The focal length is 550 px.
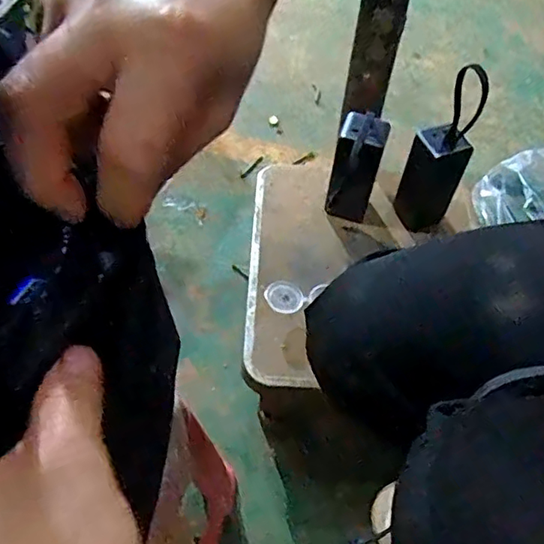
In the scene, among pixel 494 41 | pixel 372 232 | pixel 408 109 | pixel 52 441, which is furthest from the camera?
pixel 494 41

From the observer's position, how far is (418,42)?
1207 millimetres

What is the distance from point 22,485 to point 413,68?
117.3 cm

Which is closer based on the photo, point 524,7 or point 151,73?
point 151,73

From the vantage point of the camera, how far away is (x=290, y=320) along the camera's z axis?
613 millimetres

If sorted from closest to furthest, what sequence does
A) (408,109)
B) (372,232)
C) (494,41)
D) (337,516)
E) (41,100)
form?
(41,100) → (337,516) → (372,232) → (408,109) → (494,41)

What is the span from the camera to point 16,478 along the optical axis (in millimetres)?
125

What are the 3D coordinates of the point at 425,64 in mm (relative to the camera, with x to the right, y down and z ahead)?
(320, -433, 1153)

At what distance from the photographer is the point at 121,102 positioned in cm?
17.0

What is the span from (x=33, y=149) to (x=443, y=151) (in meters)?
0.54

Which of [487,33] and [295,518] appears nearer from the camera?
[295,518]

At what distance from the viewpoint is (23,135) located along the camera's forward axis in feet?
0.55

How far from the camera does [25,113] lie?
165 millimetres

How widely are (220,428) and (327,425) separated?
13.2cm

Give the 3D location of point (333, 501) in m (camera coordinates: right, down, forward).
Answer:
(0.071, 0.265, 0.617)

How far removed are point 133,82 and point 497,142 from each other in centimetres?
97.5

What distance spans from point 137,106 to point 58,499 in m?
0.11

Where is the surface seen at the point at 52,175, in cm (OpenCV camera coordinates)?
(-7.1, -3.1, 18.0)

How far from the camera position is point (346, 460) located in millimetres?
640

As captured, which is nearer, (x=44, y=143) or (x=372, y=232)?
(x=44, y=143)

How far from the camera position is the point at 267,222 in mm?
714

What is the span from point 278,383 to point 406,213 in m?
0.27

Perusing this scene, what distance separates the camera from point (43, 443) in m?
0.14
